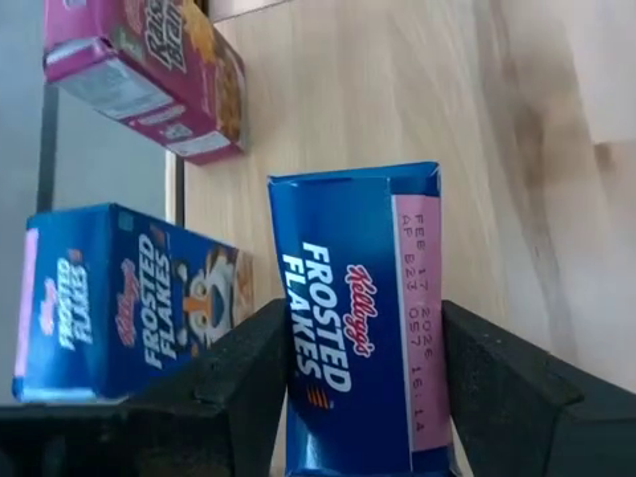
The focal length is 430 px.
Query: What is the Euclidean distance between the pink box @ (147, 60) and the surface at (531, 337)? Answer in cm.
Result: Roughly 25.9 centimeters in a straight line.
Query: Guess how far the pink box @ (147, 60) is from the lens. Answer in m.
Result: The pink box @ (147, 60) sits about 0.197 meters away.
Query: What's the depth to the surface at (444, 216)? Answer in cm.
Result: It's about 24.3 centimeters away.
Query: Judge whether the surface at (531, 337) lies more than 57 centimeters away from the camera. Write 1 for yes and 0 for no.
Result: 0
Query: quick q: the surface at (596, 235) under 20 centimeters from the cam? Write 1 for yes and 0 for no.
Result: 0
